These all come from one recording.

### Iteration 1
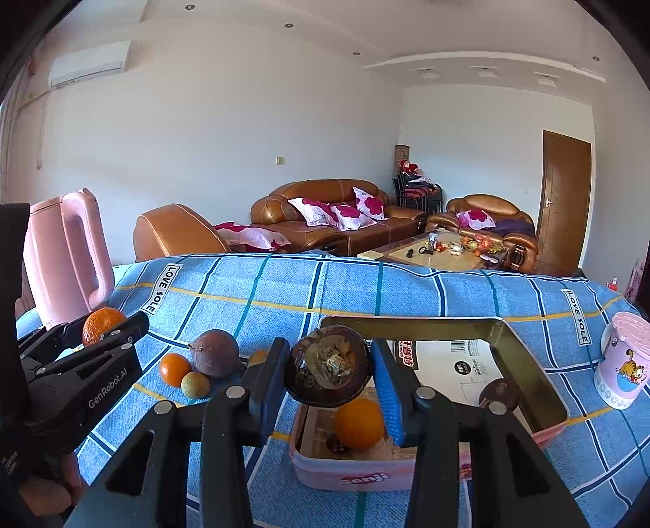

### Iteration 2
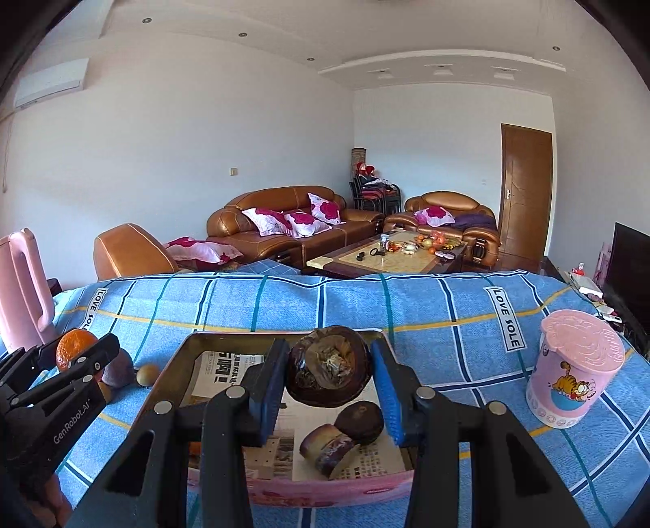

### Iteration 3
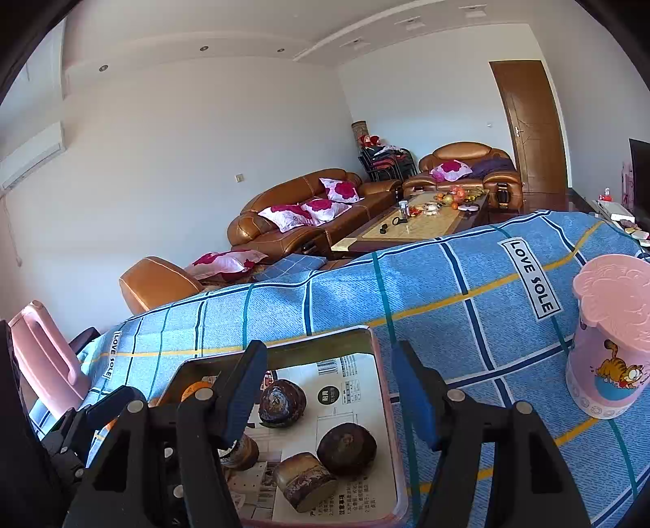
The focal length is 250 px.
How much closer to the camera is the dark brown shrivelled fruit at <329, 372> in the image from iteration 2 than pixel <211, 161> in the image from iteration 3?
82.1 inches
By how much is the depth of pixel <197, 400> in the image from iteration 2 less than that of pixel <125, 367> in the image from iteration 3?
3.6 inches
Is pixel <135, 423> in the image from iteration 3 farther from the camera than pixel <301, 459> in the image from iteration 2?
No
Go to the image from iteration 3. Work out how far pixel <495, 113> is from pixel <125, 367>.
171.1 inches
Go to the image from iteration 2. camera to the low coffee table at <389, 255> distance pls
64.0 inches
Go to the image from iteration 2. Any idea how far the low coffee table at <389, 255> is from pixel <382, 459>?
61.2 inches
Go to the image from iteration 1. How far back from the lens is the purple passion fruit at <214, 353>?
7.7 inches
